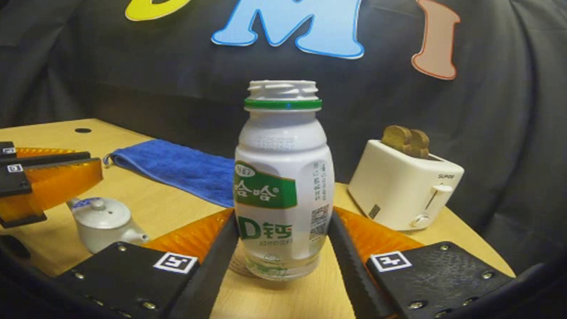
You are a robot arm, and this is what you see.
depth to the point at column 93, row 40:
18.5 inches
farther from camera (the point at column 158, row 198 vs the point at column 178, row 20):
The point at column 178, row 20
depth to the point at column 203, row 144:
24.2 inches
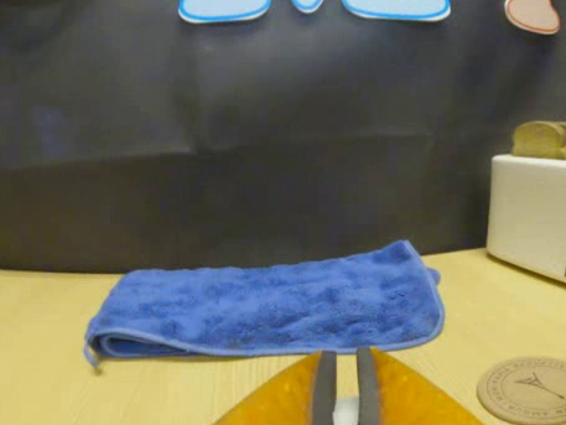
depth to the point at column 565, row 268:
12.5 inches
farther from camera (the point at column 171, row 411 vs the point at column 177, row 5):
The point at column 177, row 5
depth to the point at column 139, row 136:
16.9 inches
